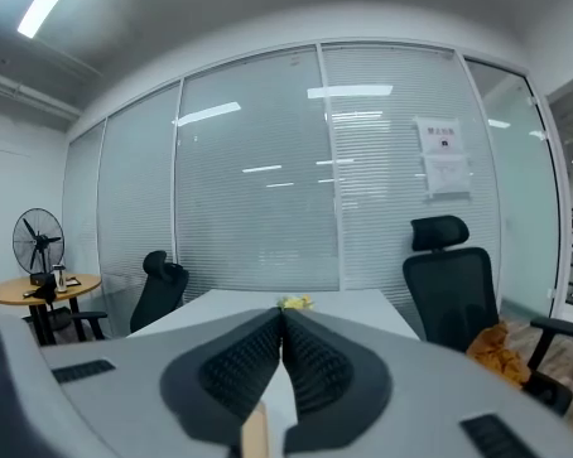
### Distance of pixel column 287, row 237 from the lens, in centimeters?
108.5

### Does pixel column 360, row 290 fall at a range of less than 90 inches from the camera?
Yes.

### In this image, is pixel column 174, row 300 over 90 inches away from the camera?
No.

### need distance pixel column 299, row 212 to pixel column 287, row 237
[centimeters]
16.1

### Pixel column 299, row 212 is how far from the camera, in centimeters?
106.7

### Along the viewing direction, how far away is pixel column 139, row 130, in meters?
1.289

